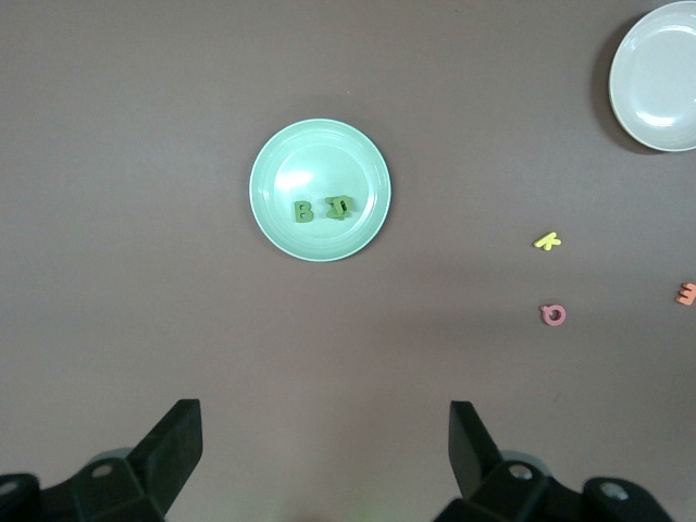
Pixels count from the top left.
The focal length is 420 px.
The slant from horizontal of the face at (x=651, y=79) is 2°.
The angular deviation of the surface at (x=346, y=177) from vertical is 89°.
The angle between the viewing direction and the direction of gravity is 7°.
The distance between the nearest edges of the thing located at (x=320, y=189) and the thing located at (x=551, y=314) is 0.278 m.
